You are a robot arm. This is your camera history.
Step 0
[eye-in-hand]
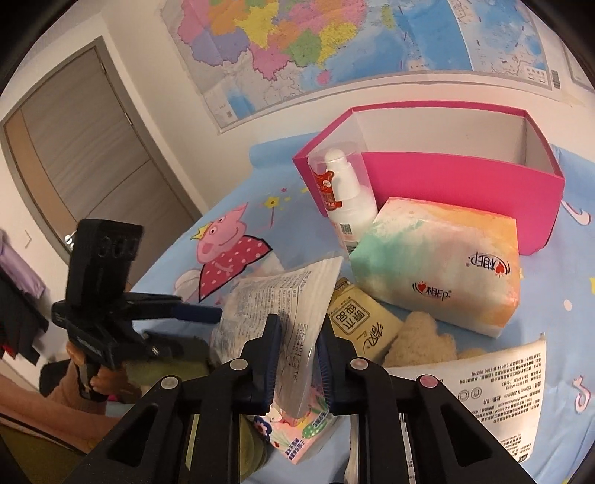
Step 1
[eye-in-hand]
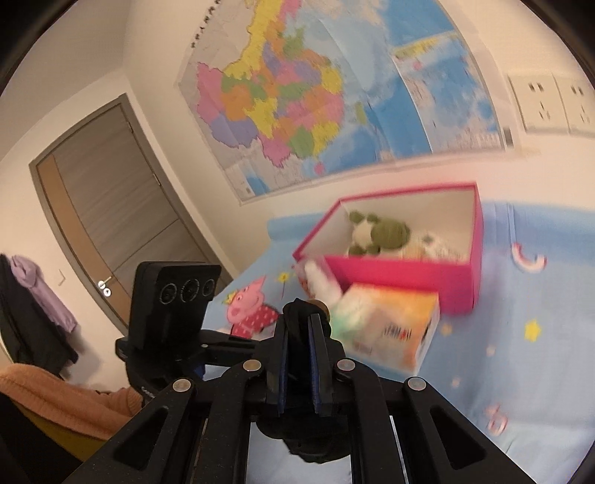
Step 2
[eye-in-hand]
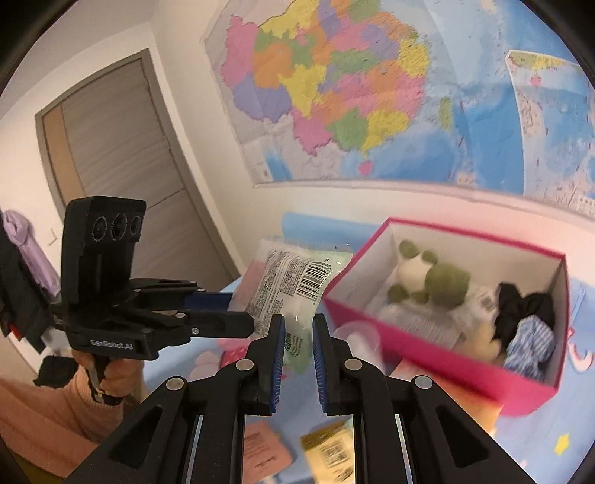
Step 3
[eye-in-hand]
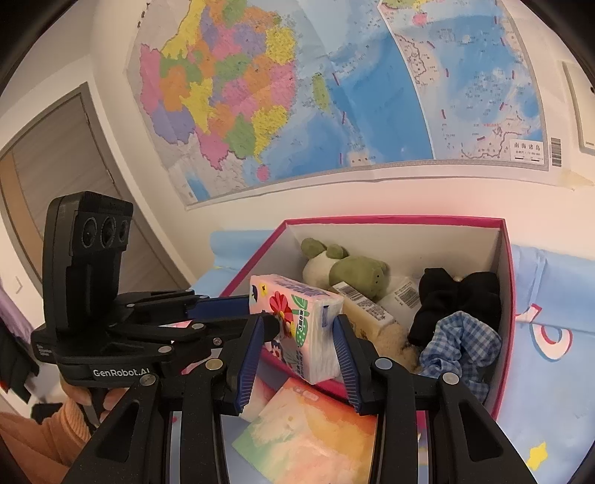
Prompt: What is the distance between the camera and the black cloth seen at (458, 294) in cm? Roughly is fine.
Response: 17 cm

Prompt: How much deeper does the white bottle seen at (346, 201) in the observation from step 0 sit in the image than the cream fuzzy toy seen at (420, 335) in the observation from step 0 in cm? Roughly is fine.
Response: 6 cm

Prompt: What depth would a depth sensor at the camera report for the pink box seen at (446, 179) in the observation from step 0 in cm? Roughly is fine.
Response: 15 cm

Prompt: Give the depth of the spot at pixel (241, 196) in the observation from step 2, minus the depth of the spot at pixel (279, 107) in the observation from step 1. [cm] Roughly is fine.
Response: 49 cm

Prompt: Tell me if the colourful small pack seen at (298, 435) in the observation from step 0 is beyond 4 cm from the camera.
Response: yep

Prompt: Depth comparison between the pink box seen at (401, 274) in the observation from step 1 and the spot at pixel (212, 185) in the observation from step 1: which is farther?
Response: the spot at pixel (212, 185) in the observation from step 1

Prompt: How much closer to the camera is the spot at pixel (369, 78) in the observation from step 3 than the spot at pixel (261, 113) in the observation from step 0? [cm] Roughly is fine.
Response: 34 cm

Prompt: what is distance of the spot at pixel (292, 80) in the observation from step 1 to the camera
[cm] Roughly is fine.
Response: 38 cm

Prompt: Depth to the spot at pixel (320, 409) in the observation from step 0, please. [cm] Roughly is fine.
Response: 12 cm

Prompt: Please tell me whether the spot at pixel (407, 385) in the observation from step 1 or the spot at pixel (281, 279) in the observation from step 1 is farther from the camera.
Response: the spot at pixel (281, 279) in the observation from step 1

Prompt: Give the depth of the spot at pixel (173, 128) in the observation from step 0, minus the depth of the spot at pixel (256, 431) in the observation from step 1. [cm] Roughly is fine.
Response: 69 cm

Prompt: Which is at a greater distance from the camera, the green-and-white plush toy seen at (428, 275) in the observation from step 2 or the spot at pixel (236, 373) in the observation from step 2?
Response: the green-and-white plush toy seen at (428, 275) in the observation from step 2

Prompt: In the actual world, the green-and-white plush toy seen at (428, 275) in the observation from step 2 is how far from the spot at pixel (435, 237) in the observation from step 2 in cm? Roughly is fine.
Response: 6 cm

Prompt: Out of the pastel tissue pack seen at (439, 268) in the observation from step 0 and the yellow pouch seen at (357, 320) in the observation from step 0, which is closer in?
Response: the pastel tissue pack

